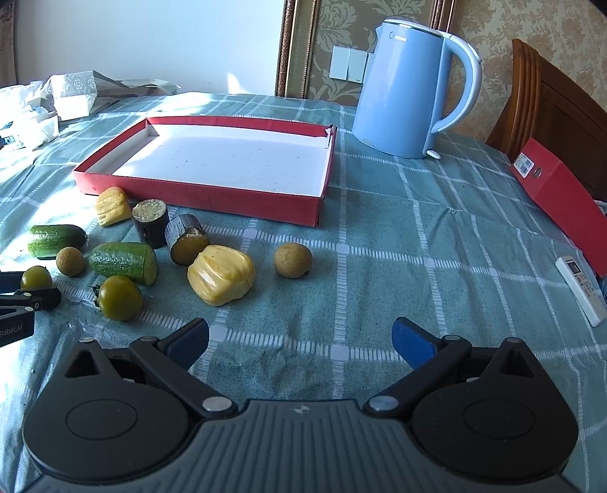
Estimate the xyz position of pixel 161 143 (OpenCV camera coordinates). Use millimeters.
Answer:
(-217, -170, 381)

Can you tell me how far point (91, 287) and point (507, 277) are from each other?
0.425 meters

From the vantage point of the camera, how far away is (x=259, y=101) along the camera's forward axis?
0.576 meters

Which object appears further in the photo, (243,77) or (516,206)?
(243,77)

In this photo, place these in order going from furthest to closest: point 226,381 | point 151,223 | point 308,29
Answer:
1. point 308,29
2. point 151,223
3. point 226,381

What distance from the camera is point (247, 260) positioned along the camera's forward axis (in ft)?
0.683

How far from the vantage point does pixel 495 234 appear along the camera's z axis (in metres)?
0.315

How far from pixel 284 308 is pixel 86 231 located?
23.2cm

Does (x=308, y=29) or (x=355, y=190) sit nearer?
(x=355, y=190)

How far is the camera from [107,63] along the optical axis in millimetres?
624

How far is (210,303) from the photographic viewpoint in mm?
202

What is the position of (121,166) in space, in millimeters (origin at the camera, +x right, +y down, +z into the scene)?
(-252, -121, 330)

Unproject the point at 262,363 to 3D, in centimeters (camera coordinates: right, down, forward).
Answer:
(-2.5, 7.3, 17.6)

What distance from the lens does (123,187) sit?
265 millimetres

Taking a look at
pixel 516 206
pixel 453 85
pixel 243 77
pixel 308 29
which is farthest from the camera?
pixel 243 77

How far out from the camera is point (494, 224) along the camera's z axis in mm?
331

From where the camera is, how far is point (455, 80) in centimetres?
57.8

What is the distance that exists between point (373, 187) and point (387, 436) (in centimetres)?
33.6

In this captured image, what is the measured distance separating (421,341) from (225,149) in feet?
1.170

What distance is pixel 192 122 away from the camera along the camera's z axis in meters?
0.393

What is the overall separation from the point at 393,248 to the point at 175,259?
204 millimetres

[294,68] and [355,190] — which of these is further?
[294,68]

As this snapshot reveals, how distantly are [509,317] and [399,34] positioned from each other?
414mm
